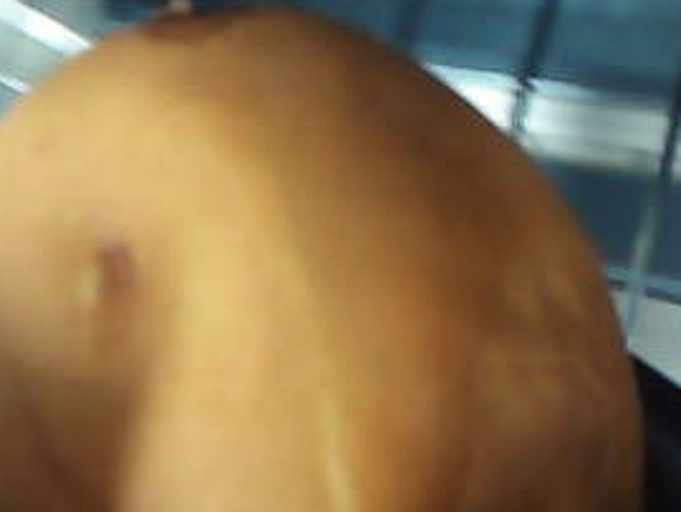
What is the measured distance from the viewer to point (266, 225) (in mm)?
75

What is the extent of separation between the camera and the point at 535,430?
80 mm

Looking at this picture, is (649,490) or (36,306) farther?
(649,490)

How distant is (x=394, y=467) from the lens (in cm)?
7.2

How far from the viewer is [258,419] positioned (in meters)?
0.07

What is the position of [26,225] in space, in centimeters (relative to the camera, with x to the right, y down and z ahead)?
(-2.4, -0.2, 8.5)

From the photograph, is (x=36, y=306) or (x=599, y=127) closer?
(x=36, y=306)

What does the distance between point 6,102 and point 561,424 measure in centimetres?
27.6

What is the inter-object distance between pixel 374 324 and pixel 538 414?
0.01 m

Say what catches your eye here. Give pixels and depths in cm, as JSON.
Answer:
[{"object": "potato", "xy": [301, 402], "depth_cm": 7.2}]

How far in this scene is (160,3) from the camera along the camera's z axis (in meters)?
0.25

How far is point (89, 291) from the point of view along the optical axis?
80mm

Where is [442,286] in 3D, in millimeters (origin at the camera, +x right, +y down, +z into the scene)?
(7, 2, 77)

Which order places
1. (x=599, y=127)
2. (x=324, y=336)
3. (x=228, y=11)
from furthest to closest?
(x=599, y=127) > (x=228, y=11) > (x=324, y=336)

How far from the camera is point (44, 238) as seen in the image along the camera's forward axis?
84 mm

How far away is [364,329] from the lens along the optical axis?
7.3 centimetres
